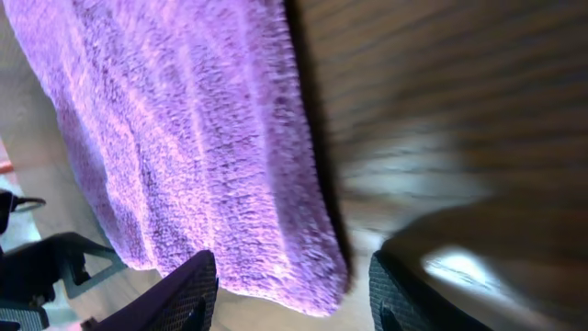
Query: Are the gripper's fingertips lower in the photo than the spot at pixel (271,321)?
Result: No.
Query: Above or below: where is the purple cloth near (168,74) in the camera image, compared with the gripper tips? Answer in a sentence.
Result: In the camera image, the purple cloth near (168,74) is above the gripper tips.
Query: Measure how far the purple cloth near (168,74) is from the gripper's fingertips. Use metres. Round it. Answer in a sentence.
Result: The gap between the jaw tips and the purple cloth near (168,74) is about 0.11 m.
